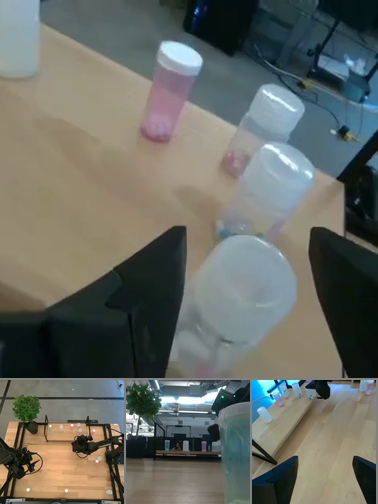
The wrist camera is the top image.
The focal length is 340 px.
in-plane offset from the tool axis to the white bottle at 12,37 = left: 14.1 centimetres, up: 6.9 centimetres
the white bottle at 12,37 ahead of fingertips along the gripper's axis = 13.4 centimetres
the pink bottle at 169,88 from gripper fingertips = 14.2 centimetres
